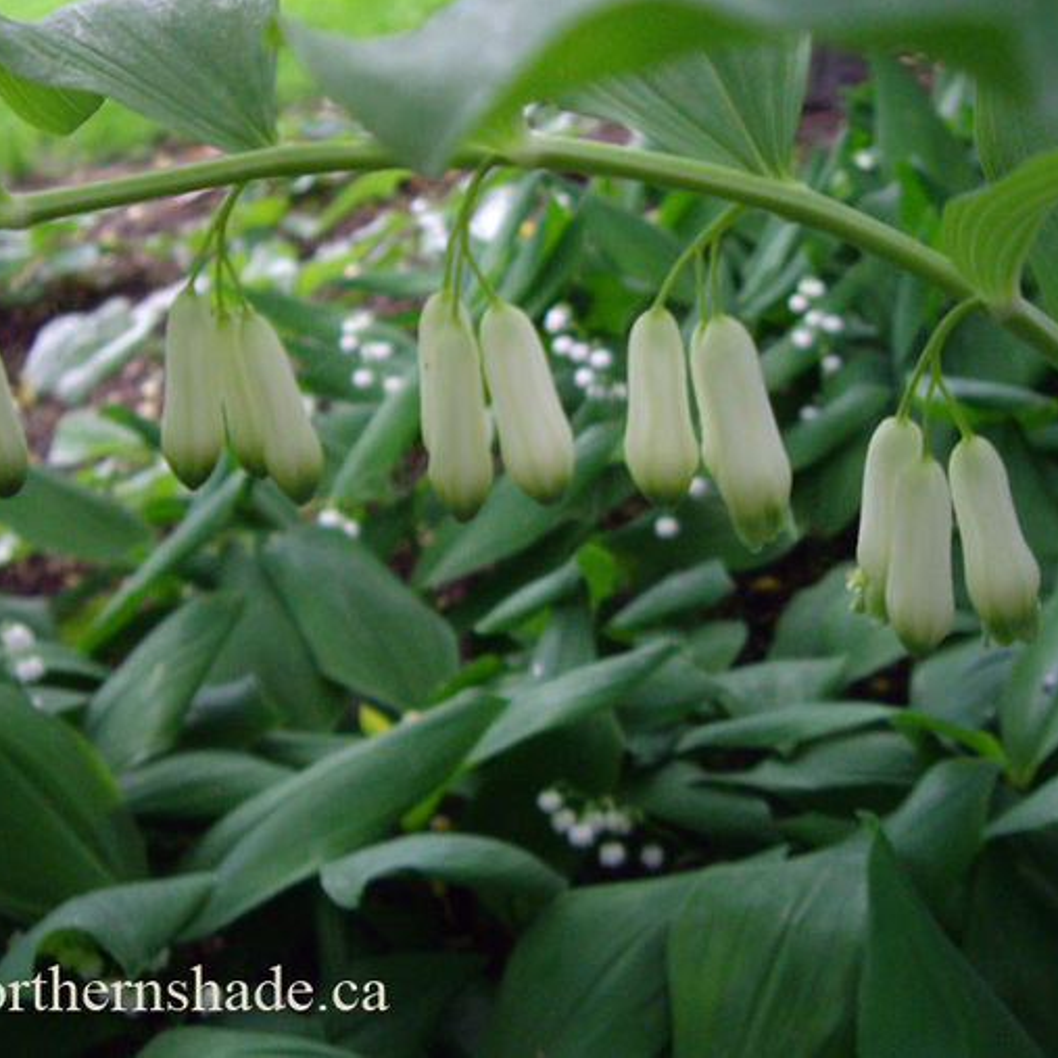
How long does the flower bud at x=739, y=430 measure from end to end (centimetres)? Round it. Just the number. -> 2
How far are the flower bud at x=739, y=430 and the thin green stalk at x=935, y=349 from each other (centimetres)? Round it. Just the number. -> 2
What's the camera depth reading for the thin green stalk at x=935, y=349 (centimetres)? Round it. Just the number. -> 18
